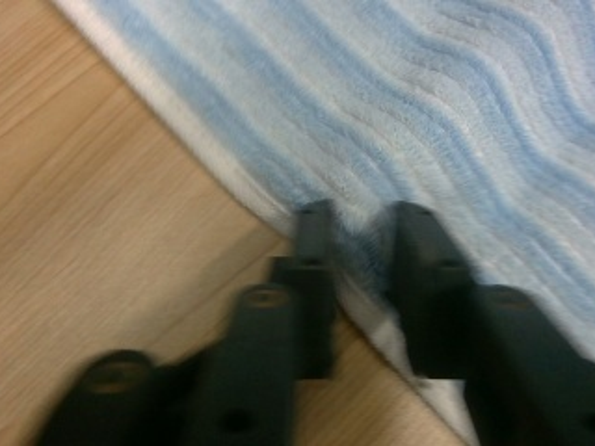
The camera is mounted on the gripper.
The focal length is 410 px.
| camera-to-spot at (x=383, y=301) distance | 9.8 cm |
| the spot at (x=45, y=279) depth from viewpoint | 11.7 cm |
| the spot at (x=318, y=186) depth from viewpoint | 11.7 cm |
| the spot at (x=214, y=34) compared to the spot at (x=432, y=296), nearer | the spot at (x=432, y=296) |
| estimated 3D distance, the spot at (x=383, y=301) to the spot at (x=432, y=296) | 2.5 cm |
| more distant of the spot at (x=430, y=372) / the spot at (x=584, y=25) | the spot at (x=584, y=25) |
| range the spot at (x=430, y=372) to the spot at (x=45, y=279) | 10.5 cm |
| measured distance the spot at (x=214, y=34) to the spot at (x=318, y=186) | 6.0 cm |
